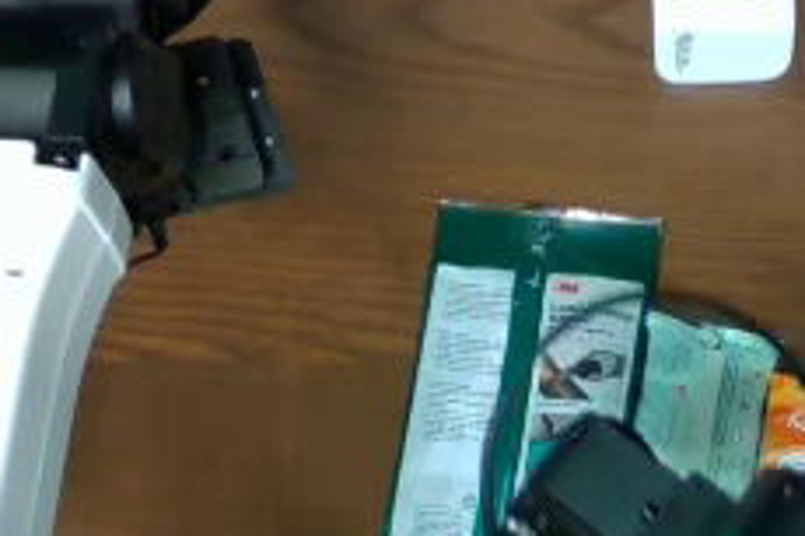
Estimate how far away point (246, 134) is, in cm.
68.2
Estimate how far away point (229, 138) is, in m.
0.680
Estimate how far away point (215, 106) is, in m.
0.678
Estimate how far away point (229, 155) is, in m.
0.681
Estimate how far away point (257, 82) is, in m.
0.706
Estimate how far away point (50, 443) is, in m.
0.482
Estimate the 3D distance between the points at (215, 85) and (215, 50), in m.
0.015
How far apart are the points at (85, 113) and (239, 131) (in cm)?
20.0
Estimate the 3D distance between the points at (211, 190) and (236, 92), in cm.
4.3
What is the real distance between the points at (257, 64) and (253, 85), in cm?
0.9
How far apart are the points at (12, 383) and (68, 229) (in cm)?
5.3
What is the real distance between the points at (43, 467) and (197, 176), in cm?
23.7
